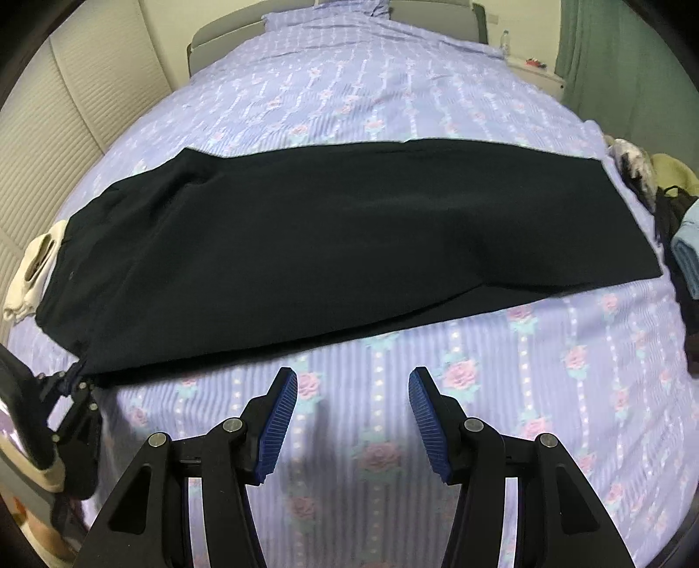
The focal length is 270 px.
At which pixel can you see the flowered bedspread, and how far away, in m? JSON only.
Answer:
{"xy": [503, 393], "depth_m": 0.149}

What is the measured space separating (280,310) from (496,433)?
15.6 cm

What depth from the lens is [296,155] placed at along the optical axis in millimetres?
269

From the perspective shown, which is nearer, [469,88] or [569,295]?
[569,295]

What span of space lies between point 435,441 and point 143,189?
44.5 centimetres

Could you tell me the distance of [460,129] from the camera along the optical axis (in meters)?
0.281

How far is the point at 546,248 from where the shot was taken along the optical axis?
0.188m

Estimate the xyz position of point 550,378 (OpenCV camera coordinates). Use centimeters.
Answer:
(13.8, 5.5, 14.5)

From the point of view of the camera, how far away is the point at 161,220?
0.245 meters

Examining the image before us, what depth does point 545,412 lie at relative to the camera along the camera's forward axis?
0.446 ft

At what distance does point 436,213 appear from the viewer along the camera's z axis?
8.34 inches

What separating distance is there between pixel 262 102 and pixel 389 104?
0.252 metres

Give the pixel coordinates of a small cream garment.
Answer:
(33, 271)

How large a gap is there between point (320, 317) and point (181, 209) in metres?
0.215

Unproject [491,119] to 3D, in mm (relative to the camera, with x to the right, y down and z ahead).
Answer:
(206, -269, 296)

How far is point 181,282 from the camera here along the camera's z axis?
20.3 centimetres

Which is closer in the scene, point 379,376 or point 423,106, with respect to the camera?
point 379,376

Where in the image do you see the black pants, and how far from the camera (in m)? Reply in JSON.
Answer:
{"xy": [332, 245], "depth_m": 0.207}

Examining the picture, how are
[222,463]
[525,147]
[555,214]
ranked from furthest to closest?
1. [525,147]
2. [555,214]
3. [222,463]

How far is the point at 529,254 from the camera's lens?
18.7 cm
